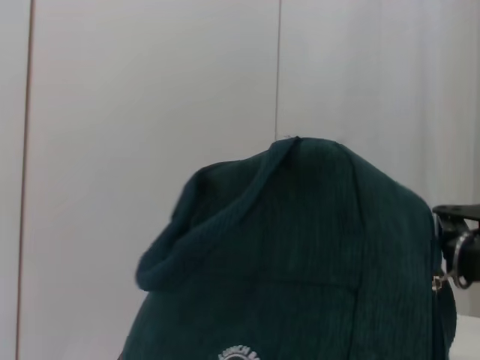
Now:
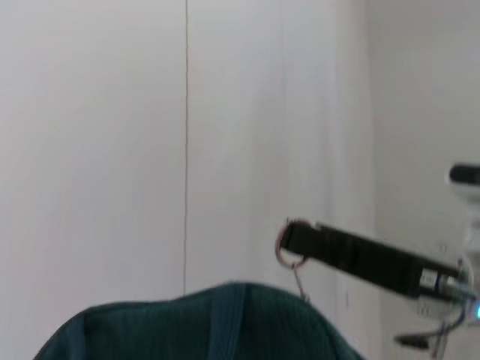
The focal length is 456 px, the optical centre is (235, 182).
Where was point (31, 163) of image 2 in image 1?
[140, 72]
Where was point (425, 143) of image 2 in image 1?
out of view
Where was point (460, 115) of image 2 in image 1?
out of view
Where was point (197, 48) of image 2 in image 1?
out of view
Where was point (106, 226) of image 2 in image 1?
[204, 135]
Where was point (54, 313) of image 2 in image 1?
[160, 205]
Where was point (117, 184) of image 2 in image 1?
[213, 96]
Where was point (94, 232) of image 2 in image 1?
[193, 140]
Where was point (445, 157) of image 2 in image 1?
out of view
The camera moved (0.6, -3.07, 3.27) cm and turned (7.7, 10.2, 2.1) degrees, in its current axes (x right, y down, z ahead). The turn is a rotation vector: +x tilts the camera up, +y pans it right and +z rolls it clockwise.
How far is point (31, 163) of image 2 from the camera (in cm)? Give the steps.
Same point in image 1: (140, 72)
Lens distortion: small
With the camera's turn undone = (140, 72) rotated by (-7.7, -10.2, -2.1) degrees = (51, 136)
Disparity in y = 136 − 163 = -27 px
Pixels from centre = 136 − 182 = -46 px
Depth = (focal length × move down − pixels from centre × move ahead) ÷ disparity = (456 × (-3.07) − (-46) × 3.27) ÷ (-27) = (-1399.92 − (-150.42)) ÷ (-27) = -1249.5 ÷ (-27) = 46.3 cm
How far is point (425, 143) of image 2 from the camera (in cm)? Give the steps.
Same point in image 1: out of view, so can't triangulate
Depth by eye ≈ 149.6 cm
